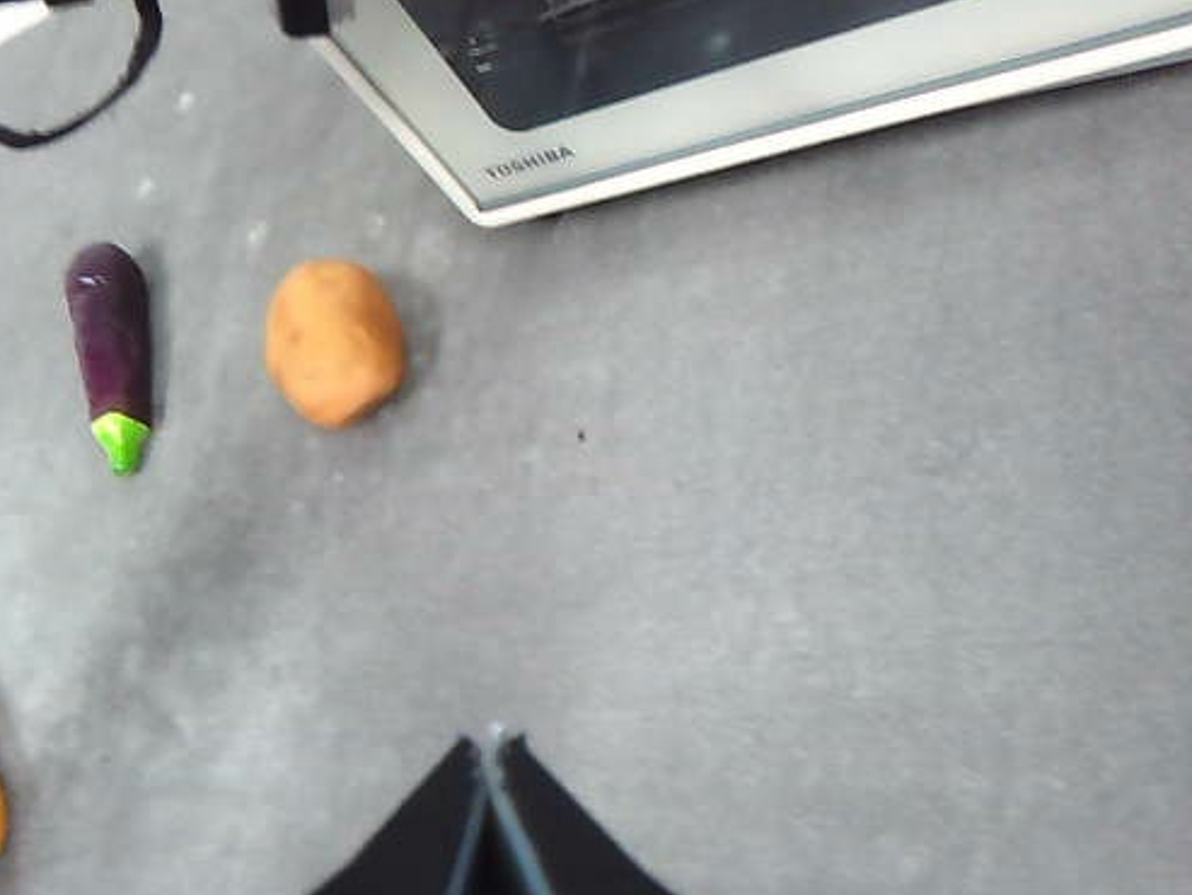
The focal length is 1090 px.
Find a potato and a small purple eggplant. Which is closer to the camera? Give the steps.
Potato: at (330, 335), depth ≈ 48.1 cm
Small purple eggplant: at (105, 286), depth ≈ 62.9 cm
Compare the depths: 48.1 < 62.9
Answer: potato
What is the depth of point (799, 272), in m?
0.421
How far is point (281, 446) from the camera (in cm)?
54.3
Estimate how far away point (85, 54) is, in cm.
85.7
